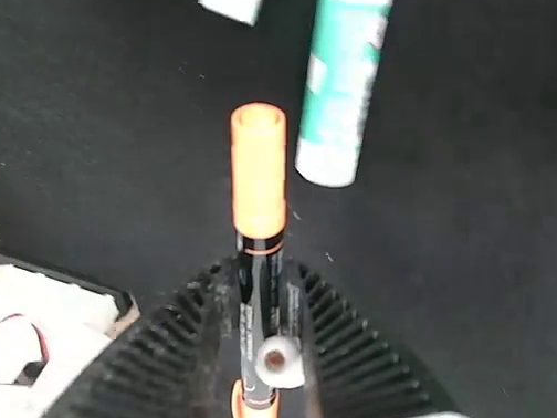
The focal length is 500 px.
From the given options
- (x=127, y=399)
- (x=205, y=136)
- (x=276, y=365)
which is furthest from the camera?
(x=205, y=136)

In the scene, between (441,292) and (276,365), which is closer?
(276,365)

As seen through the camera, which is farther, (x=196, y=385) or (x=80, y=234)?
(x=80, y=234)

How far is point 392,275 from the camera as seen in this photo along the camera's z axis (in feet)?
0.685

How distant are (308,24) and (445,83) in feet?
0.169

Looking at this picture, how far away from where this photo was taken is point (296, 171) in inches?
7.53

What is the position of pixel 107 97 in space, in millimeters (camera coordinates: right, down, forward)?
(-62, -40, 185)

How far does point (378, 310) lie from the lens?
8.57 inches

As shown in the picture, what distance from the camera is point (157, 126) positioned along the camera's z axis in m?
0.188

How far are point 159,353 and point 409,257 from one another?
130 mm

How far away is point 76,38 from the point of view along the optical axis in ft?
0.578

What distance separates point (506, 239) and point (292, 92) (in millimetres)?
104

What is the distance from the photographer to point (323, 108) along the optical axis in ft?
0.550

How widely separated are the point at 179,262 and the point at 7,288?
7.7 cm

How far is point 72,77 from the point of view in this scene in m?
0.183

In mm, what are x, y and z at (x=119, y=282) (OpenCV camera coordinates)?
(-70, 32, 223)

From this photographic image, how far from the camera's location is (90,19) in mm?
173
